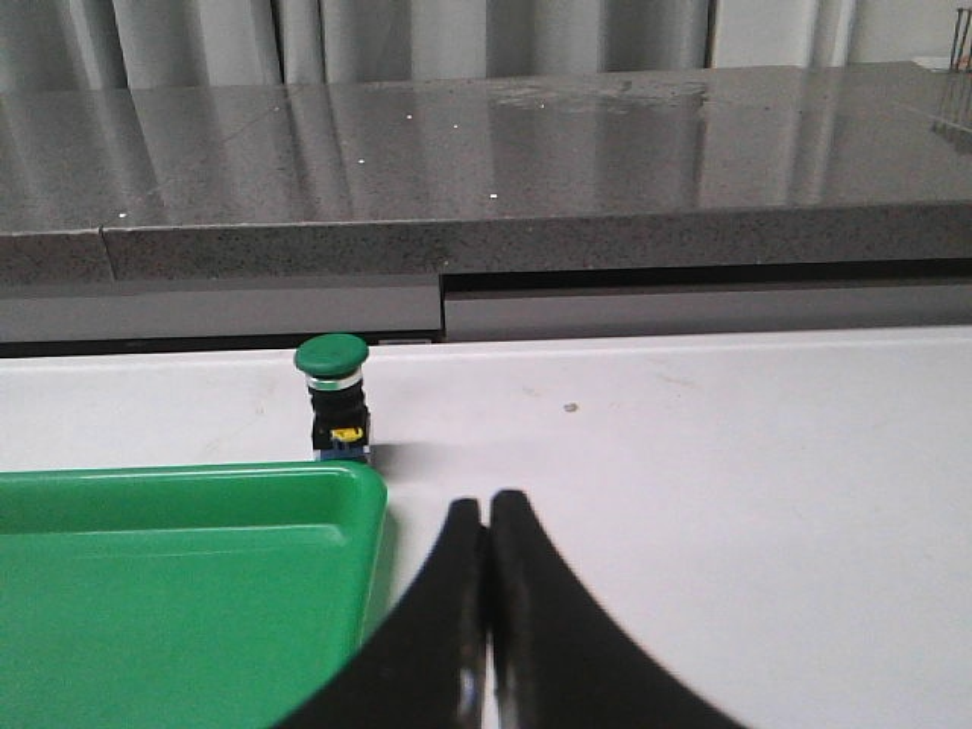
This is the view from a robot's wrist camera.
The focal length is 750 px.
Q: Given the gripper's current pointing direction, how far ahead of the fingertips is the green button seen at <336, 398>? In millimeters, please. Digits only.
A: 257
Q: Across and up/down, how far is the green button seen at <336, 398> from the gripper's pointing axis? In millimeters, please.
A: left: 80; down: 91
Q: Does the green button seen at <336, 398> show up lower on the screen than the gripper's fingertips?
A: no
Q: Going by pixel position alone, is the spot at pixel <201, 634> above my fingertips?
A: no
